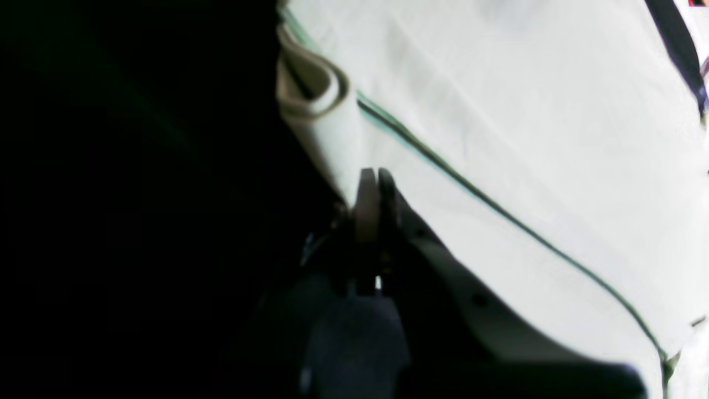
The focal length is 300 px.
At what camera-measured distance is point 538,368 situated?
0.042 metres

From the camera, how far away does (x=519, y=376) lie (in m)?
0.041

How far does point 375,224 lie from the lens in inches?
3.98
